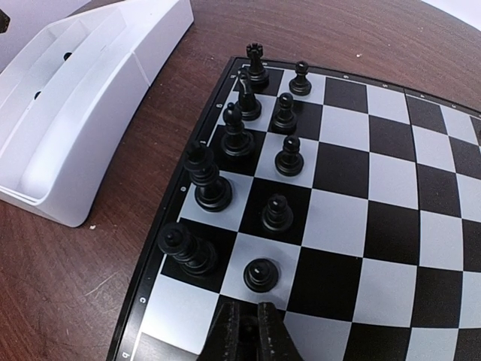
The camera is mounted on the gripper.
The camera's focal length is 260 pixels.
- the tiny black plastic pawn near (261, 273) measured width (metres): 0.015
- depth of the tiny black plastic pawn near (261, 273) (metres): 0.104
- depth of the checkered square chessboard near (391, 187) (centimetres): 12.6
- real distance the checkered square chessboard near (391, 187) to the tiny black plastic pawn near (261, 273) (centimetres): 8.5
